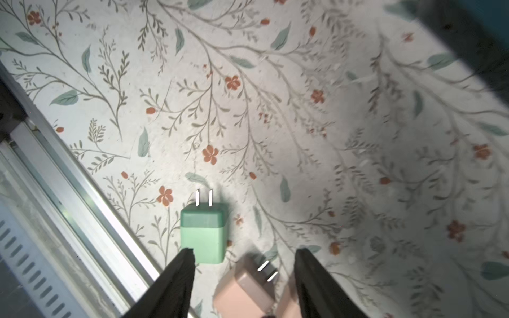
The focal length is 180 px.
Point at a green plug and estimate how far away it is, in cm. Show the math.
Position in the image: (204, 235)
Edges: (180, 226), (225, 226)
Apparent size = 225 - 180 = 45 px
Actual size ≈ 4.1 cm
Distance = focal length × actual size / apparent size = 180 × 4.1 / 45 = 16.4 cm
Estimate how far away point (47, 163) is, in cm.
19.7
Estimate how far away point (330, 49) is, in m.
0.182
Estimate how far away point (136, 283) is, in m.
0.191
